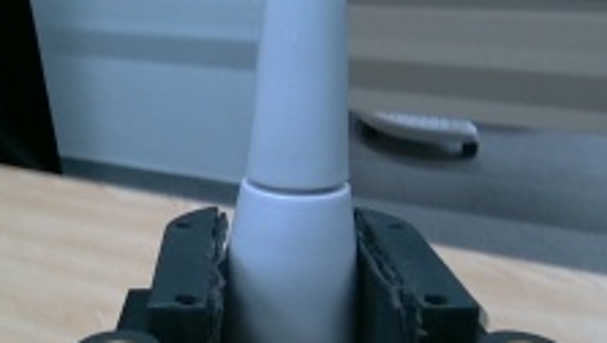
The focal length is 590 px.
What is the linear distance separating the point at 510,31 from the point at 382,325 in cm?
130.6

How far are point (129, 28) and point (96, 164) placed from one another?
1.489ft

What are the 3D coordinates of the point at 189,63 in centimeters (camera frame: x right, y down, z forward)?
(-29.8, -27.7, 153.5)

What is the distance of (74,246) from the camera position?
0.506m

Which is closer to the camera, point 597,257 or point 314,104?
point 314,104

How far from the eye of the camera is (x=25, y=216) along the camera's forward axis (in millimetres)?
550

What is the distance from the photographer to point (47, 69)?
168.6 cm

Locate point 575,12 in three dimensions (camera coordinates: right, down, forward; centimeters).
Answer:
(51.9, -30.4, 123.7)

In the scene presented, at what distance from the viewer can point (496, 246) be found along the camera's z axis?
4.833 feet

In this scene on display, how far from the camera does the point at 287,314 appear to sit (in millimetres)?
89

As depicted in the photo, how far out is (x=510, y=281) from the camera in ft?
1.532

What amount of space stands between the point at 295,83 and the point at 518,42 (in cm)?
130.7

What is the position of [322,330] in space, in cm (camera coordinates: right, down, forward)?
(0.3, 2.5, 9.1)

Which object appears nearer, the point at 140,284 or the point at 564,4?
the point at 140,284

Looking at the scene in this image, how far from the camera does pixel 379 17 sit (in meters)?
1.354

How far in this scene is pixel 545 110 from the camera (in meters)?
1.344

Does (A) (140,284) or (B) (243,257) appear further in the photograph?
(A) (140,284)

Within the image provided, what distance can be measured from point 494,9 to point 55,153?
1.150 m

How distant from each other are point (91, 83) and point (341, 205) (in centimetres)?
170.1

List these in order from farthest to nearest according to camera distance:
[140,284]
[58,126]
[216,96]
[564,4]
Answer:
[58,126]
[216,96]
[564,4]
[140,284]

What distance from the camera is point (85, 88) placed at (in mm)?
1673

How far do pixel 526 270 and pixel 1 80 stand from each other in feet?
4.904

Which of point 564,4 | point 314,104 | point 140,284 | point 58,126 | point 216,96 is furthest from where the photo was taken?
point 58,126
